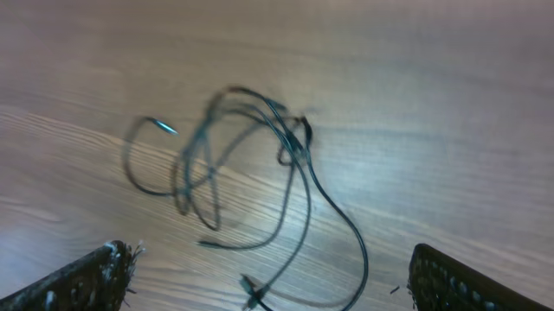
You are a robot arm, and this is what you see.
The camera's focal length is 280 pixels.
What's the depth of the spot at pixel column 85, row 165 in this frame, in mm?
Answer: 499 millimetres
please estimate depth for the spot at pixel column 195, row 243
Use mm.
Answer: 426 millimetres
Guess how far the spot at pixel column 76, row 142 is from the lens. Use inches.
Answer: 20.2 inches
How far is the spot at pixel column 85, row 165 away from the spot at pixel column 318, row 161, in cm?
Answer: 41.4 centimetres
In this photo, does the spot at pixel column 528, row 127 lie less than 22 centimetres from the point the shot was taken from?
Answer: no
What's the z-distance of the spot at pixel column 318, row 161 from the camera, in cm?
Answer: 40.8 centimetres
